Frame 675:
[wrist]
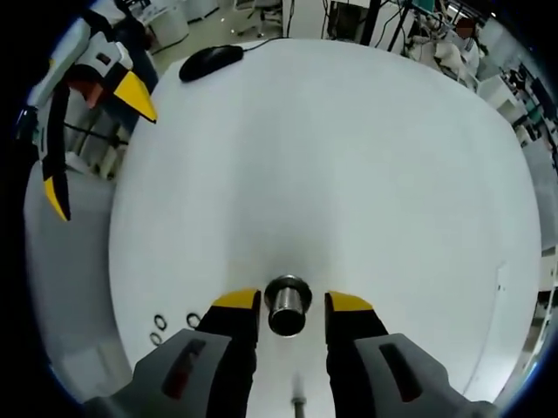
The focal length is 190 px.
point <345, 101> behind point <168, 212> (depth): 25 millimetres
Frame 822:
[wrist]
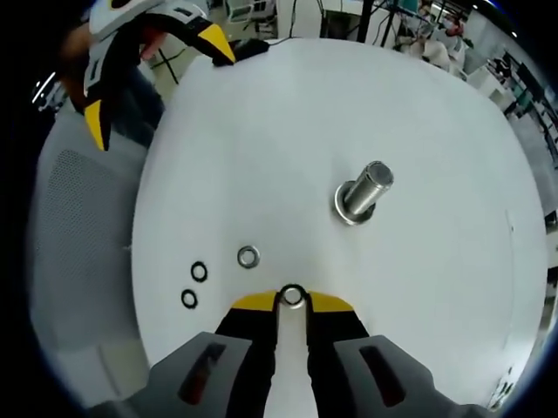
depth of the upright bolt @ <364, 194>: 108 millimetres
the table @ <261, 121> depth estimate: 191 millimetres
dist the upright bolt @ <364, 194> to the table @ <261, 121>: 145 millimetres
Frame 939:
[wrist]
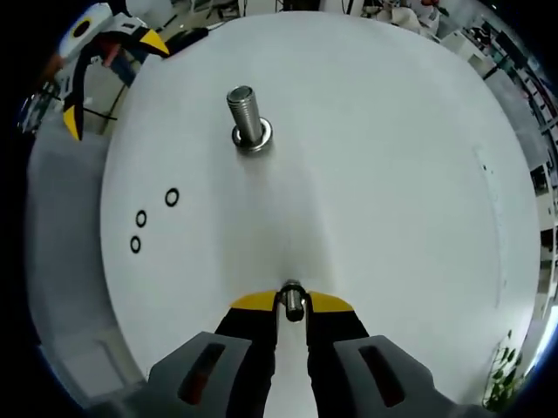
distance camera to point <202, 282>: 143 millimetres
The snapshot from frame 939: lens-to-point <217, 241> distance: 150 millimetres
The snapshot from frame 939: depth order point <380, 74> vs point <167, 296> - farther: Point <380, 74>
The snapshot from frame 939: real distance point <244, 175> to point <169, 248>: 100 millimetres
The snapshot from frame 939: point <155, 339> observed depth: 130 millimetres
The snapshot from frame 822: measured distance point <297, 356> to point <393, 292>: 100 millimetres
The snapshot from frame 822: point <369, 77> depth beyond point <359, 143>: 43 millimetres
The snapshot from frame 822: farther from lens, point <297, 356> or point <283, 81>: Point <283, 81>
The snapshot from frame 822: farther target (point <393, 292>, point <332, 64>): Point <332, 64>
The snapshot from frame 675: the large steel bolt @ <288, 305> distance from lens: 89 millimetres
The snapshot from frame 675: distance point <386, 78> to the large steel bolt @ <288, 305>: 328 millimetres
